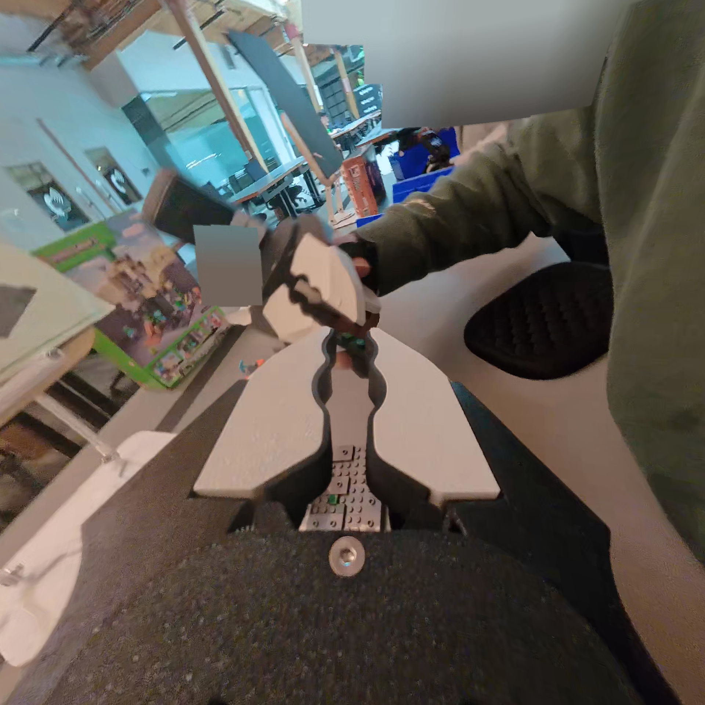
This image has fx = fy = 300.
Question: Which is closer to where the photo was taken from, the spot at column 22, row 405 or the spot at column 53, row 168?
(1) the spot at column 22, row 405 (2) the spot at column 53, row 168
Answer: (1)

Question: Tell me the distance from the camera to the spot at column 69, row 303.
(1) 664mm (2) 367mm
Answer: (2)

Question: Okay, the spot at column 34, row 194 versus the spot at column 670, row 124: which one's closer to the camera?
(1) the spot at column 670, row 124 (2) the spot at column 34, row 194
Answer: (1)

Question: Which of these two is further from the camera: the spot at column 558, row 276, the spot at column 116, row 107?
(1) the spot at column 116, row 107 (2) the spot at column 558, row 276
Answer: (1)

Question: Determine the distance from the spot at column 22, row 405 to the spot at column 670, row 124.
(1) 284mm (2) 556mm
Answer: (2)

